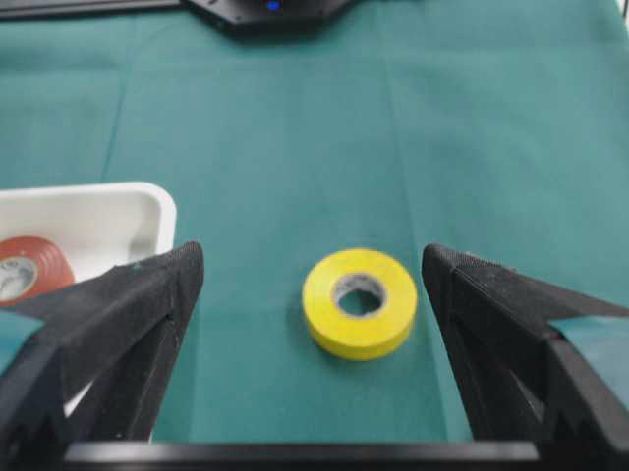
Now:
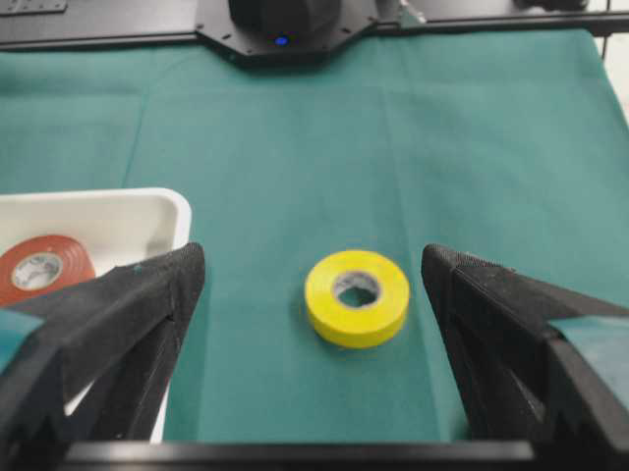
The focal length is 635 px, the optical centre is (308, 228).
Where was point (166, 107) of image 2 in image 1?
[149, 83]
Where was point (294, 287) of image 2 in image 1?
[291, 291]
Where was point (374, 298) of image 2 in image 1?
[379, 305]
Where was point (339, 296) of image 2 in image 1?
[339, 302]
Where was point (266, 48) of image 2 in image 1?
[257, 14]
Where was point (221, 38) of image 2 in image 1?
[207, 3]
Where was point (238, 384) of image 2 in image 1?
[232, 403]
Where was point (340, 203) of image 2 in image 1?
[340, 193]
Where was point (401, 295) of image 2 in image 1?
[408, 301]
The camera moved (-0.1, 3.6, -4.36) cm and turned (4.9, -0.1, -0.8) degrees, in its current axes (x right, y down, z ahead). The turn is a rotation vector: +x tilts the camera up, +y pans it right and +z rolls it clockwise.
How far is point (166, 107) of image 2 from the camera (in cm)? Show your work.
Same point in image 1: (149, 83)
Lens distortion: small
With the camera's turn undone = (149, 83) rotated by (-4.9, 0.1, 0.8) degrees = (154, 137)
Shift in y = 137 - 107 = 30 px
Pixels from centre = 137 - 228 = -91 px
Depth = (focal length * move down - pixels from centre * move ahead) / shift = (635 * 3.6 - (-91) * (-4.36)) / 30 = (2286 - 396.76) / 30 = 1889.24 / 30 = 63.0 cm
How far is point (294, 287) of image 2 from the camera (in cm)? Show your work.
Same point in image 1: (291, 291)
Lens distortion: small
With the camera's turn undone = (291, 291) rotated by (-4.9, 0.1, 0.8) degrees = (291, 346)
Shift in y = 346 - 287 = 59 px
Pixels from centre = 346 - 228 = 118 px
Depth = (focal length * move down - pixels from centre * move ahead) / shift = (635 * 3.6 - 118 * (-4.36)) / 59 = (2286 - (-514.48)) / 59 = 2800.48 / 59 = 47.5 cm
